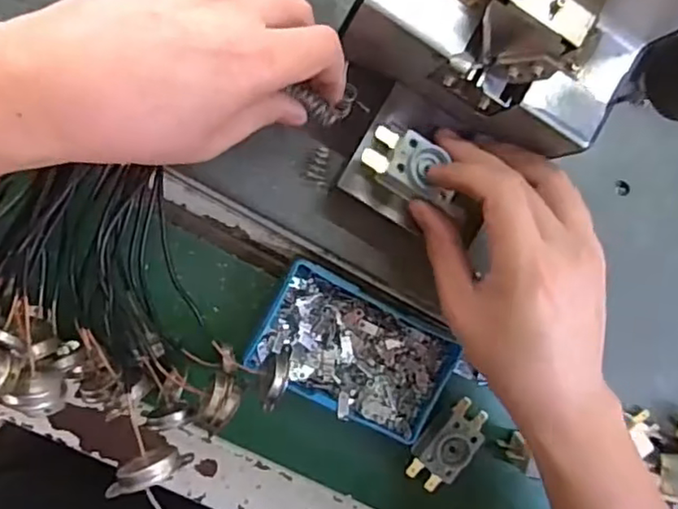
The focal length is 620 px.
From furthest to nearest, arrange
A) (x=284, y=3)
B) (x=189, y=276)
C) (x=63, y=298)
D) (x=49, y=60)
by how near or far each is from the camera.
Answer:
(x=189, y=276) → (x=63, y=298) → (x=284, y=3) → (x=49, y=60)

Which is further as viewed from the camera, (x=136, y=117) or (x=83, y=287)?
(x=83, y=287)

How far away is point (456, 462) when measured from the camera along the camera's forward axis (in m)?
0.386

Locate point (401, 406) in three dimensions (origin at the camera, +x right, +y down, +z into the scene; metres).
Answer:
(0.038, 0.092, 0.379)

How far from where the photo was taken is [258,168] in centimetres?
34.6

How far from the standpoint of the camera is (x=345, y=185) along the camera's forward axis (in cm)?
32.7

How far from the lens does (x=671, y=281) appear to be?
1.267 ft

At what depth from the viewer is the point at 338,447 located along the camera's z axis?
38.7cm

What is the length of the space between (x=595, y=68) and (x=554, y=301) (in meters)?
0.114

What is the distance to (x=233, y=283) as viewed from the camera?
1.229 feet

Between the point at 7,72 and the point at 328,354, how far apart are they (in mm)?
228

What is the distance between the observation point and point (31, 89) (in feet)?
0.712

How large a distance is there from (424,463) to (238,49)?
10.61 inches

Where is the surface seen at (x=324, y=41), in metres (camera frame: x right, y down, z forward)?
(-0.006, -0.091, 0.267)

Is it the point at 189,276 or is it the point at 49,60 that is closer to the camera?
the point at 49,60

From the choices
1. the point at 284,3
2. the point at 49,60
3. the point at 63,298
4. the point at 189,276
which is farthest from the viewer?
the point at 189,276

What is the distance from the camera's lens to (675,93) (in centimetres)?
23.9

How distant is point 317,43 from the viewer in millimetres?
265

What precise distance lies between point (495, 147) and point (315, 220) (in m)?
0.105

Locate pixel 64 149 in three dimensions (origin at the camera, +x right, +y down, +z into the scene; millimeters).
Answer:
(-99, -38, 225)

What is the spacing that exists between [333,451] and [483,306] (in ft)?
0.502

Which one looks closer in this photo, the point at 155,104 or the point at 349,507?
the point at 155,104

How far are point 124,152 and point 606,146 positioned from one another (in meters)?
0.289
